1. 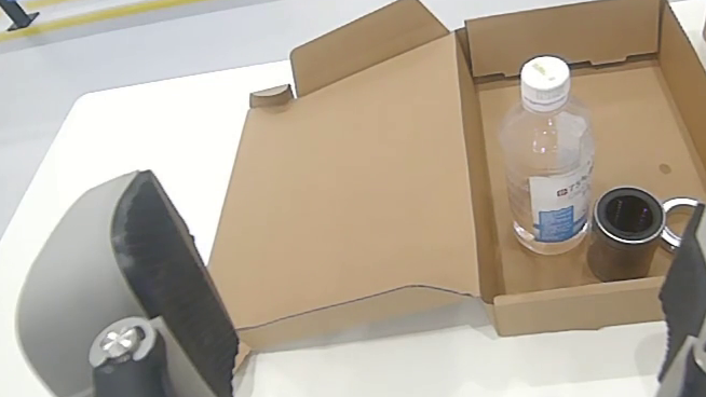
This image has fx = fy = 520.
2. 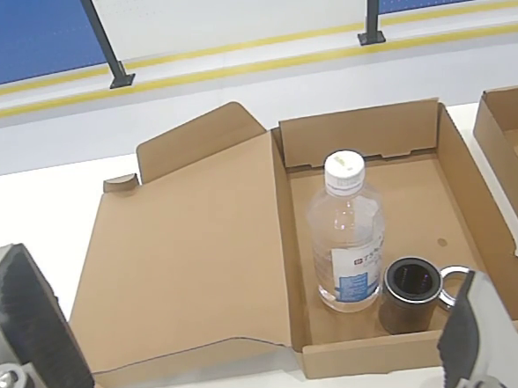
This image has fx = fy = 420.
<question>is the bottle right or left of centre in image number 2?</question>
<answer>Right.</answer>
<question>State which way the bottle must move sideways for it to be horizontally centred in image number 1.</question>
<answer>Left.</answer>
